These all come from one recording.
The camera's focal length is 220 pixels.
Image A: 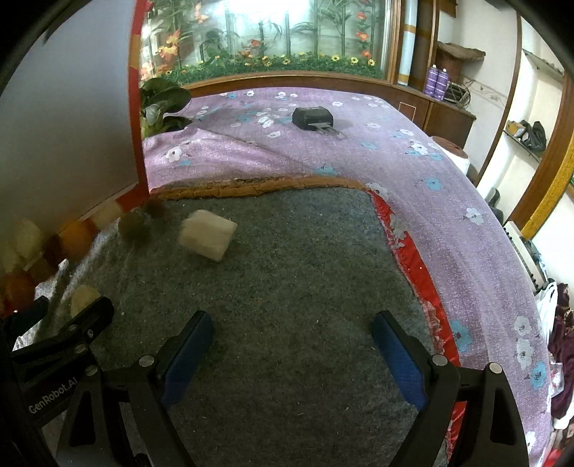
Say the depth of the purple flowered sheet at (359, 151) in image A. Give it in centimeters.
about 23.6 centimetres

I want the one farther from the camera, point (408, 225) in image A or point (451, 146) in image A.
point (451, 146) in image A

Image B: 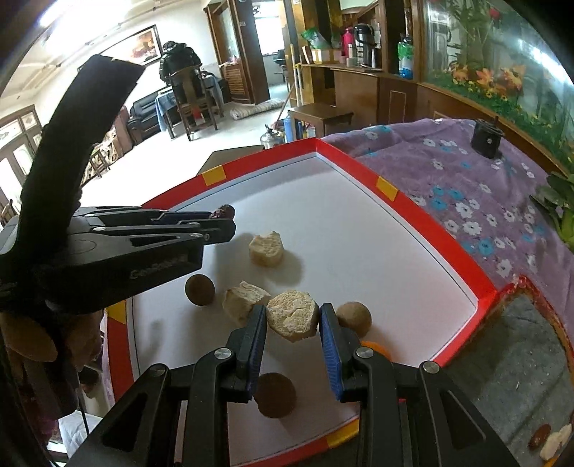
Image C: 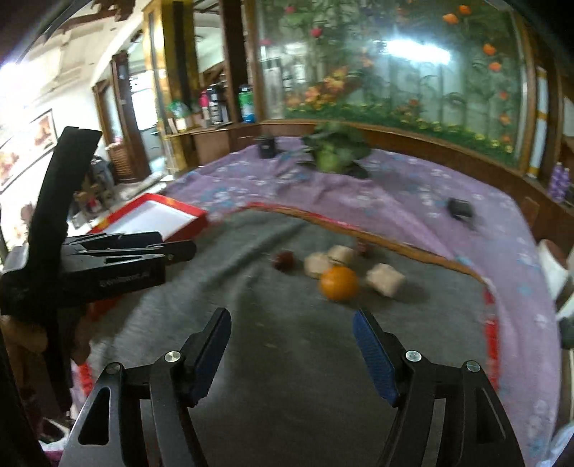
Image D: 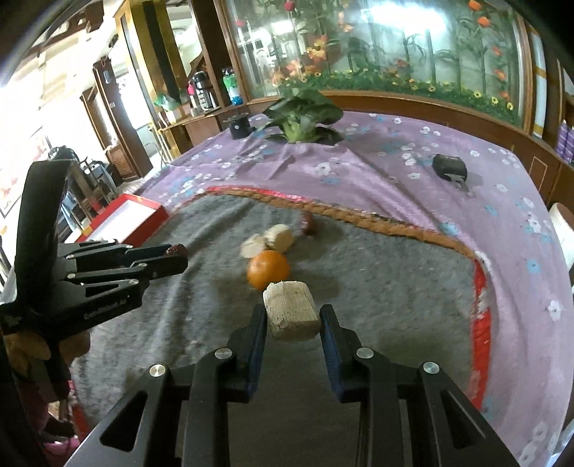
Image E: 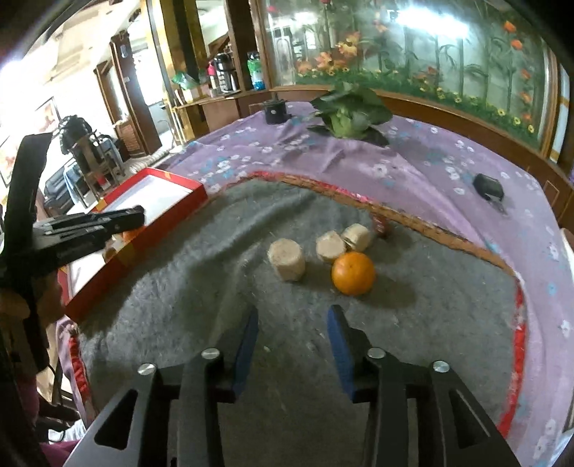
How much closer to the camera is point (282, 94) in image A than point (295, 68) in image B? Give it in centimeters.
99.2 centimetres

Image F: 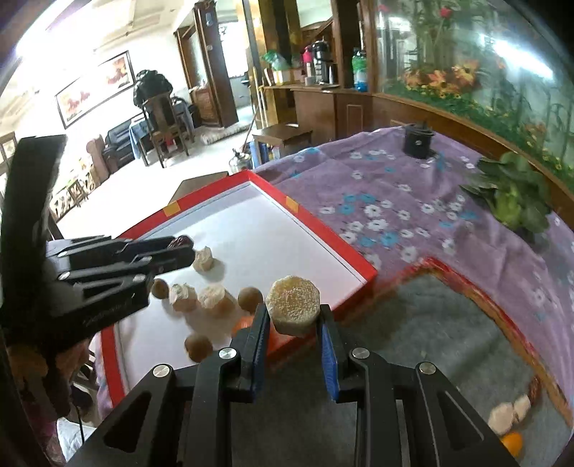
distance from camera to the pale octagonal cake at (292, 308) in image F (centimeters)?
about 10.7 centimetres

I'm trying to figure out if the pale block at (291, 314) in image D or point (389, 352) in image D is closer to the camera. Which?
the pale block at (291, 314) in image D

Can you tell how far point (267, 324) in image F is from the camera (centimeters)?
about 10.4 centimetres

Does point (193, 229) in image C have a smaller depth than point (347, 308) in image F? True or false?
false

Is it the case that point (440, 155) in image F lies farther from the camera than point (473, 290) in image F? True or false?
true

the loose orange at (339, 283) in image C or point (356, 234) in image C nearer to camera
the loose orange at (339, 283) in image C

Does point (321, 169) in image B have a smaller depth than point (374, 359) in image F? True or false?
false

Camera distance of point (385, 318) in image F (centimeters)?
about 17.4 centimetres

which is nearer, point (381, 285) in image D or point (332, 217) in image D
point (381, 285) in image D

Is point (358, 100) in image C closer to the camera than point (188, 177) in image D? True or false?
false

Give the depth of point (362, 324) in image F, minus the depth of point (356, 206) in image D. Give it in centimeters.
-5.8 centimetres

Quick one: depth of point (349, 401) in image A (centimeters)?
about 8.9 centimetres

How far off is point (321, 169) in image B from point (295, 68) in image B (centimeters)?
about 192.0 centimetres

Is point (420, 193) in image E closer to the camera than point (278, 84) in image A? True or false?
true

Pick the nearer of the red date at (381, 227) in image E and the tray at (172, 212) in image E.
the red date

